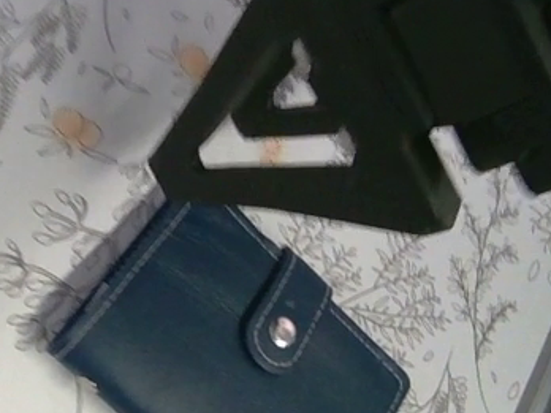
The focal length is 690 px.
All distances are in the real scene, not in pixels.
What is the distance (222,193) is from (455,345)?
0.486 ft

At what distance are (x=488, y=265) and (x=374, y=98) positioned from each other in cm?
18.9

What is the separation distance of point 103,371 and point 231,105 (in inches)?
3.34

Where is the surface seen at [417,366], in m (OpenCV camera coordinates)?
(0.052, 0.061, 0.278)

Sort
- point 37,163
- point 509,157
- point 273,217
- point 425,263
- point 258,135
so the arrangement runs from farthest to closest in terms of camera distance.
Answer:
1. point 425,263
2. point 273,217
3. point 258,135
4. point 37,163
5. point 509,157

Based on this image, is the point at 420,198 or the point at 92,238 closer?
the point at 420,198

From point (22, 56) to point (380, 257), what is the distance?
0.156m

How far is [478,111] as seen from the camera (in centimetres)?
14.0

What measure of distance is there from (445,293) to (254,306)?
10.4 centimetres

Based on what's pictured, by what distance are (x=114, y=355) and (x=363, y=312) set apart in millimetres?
109

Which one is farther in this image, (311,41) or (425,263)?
(425,263)

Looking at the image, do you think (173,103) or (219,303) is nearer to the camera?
(219,303)

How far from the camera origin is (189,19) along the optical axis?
0.262 meters

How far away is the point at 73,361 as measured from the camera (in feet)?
0.624

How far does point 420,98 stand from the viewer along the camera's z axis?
141 millimetres

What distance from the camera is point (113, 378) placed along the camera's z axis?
193 mm

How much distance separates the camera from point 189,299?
0.212m

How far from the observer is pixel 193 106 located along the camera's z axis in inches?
6.93

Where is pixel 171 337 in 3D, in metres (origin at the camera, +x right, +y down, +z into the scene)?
(-0.032, 0.040, 0.206)

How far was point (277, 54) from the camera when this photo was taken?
0.157m

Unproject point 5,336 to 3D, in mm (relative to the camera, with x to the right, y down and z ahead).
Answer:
(-80, 39, 193)

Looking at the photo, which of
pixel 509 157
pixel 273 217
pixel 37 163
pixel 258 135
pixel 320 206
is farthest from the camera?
pixel 273 217

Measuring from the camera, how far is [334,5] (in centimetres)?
13.9
